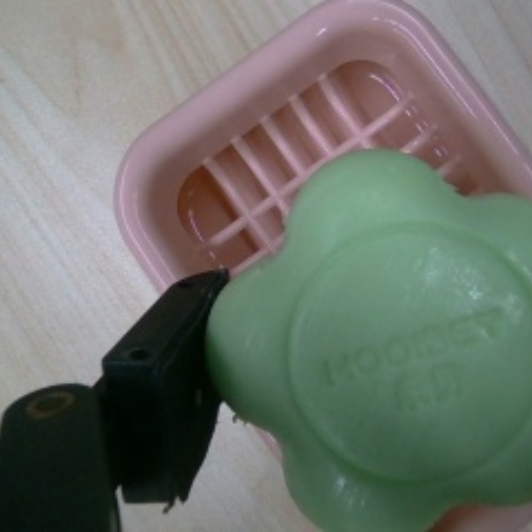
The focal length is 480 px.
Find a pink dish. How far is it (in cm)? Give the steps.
Location: (355, 83)
Endpoints: (122, 164), (492, 106)
Size in pixels = √((492 - 122)² + (164 - 106)²) = 375 px
Actual size ≈ 8.2 cm
Distance = focal length × actual size / size in pixels = 480 × 8.2 / 375 = 10.5 cm
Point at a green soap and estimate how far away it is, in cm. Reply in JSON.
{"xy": [391, 338], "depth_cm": 6.7}
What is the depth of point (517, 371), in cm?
6.7
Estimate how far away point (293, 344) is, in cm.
6.8
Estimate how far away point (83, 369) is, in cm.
14.1
